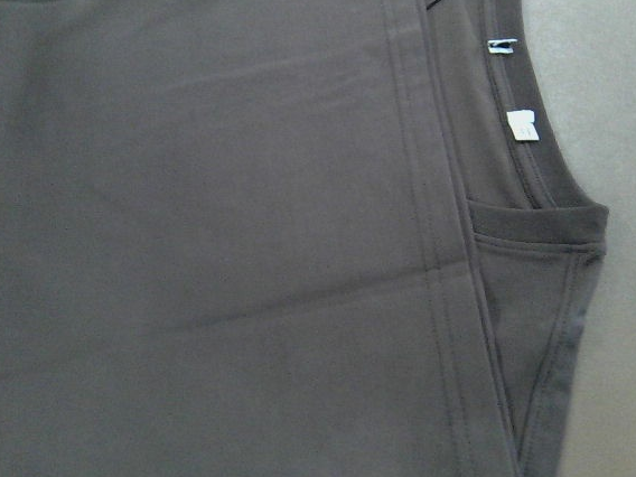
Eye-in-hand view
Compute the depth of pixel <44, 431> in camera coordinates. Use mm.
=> 266 mm
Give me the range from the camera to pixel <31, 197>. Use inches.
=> 12.9 in
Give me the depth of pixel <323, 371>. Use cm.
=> 24.7 cm
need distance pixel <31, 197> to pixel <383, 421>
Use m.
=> 0.253 m
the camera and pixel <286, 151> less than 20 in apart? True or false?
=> true
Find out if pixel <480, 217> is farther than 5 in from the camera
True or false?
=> true
